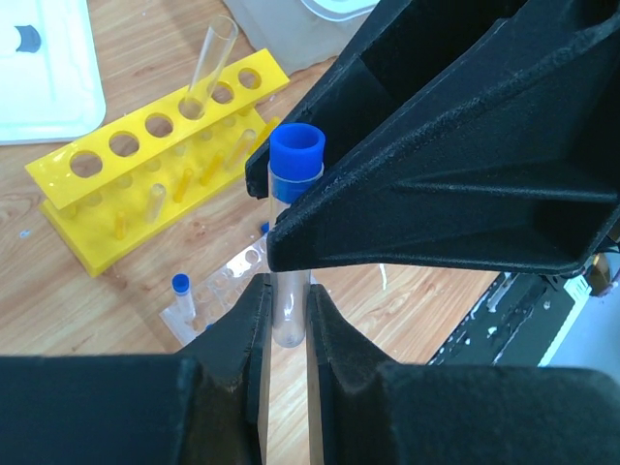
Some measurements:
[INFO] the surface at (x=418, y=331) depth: 49.1cm
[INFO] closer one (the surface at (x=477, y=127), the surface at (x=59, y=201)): the surface at (x=477, y=127)
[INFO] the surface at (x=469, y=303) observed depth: 53.3cm
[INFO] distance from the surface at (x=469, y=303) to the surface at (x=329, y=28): 36.2cm
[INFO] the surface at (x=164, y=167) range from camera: 39.8cm
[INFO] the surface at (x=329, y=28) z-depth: 40.6cm
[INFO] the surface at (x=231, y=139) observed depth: 43.5cm
